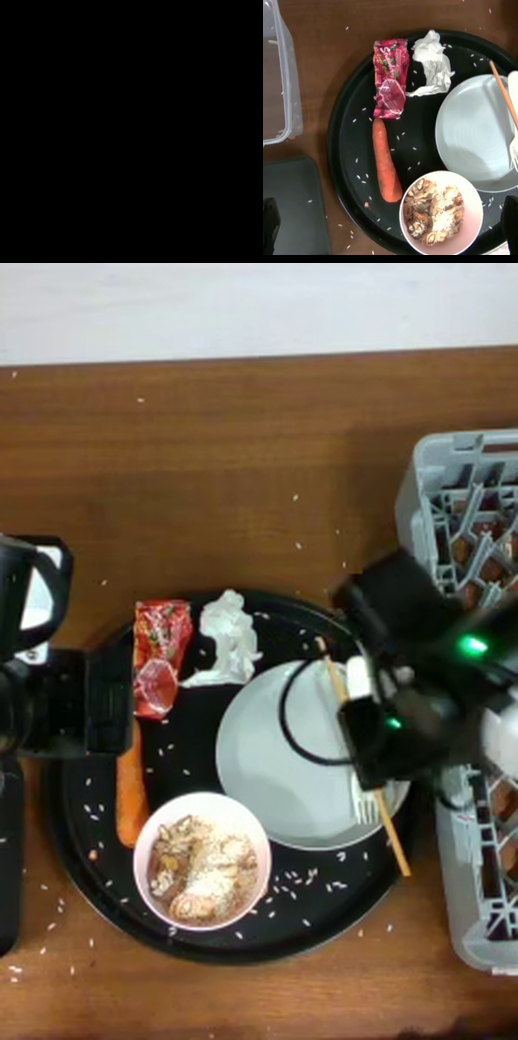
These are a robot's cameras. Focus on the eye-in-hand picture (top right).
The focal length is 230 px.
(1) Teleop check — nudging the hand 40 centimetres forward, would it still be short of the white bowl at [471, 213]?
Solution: Nope.
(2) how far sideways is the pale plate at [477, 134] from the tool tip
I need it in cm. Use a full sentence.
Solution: Lining my fingers up with the pale plate at [477, 134] takes a sideways move of 14.0 centimetres to the right.
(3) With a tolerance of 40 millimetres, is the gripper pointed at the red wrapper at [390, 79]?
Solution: Yep.
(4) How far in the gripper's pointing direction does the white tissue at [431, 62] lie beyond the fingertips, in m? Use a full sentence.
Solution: Only counting the approach direction, the white tissue at [431, 62] is forward of the fingertip plane by 0.299 metres.
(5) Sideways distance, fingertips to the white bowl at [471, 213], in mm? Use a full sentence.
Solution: The horizontal offset in the image from the tool tip to the white bowl at [471, 213] is 119 millimetres to the right.
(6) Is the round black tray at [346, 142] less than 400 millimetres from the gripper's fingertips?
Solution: Yep.
